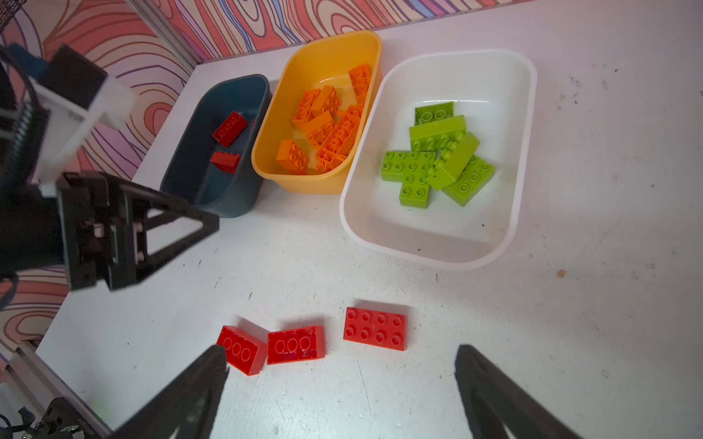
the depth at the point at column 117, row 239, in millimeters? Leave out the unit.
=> 165
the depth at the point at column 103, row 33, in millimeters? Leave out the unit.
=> 553
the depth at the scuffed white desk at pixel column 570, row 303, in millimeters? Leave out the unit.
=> 222
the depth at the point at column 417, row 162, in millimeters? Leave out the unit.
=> 302
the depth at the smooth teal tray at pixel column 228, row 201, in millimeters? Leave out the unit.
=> 357
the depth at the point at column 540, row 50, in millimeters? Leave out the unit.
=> 327
